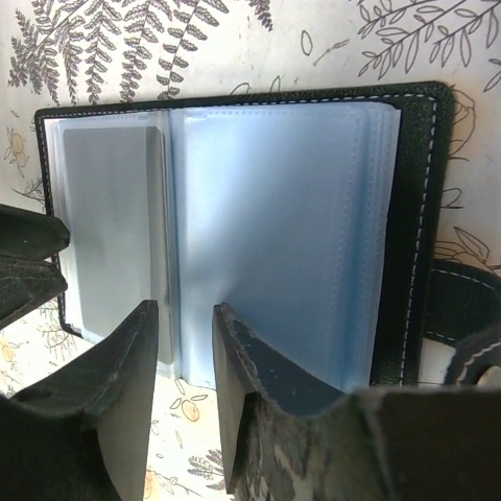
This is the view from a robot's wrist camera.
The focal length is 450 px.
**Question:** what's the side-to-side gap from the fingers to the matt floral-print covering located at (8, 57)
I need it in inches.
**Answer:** 3.3 in to the left

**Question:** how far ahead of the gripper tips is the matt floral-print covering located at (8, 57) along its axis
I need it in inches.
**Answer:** 4.9 in

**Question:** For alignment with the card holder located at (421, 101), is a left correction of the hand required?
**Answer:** no

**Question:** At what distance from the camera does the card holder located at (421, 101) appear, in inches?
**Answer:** 4.1 in

